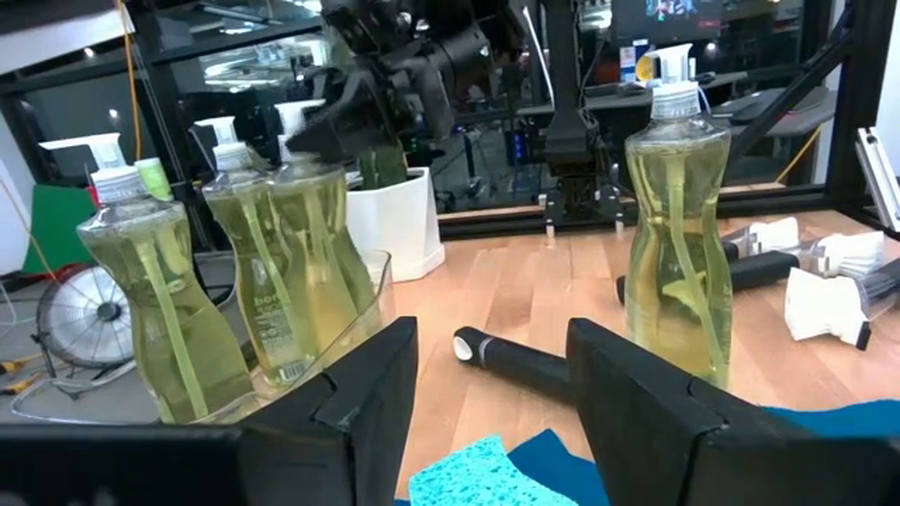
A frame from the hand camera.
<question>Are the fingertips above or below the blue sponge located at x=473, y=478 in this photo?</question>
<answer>above</answer>
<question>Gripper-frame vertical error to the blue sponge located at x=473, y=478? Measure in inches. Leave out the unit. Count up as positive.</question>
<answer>-6</answer>
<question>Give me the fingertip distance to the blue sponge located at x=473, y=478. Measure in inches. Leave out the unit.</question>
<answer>7</answer>
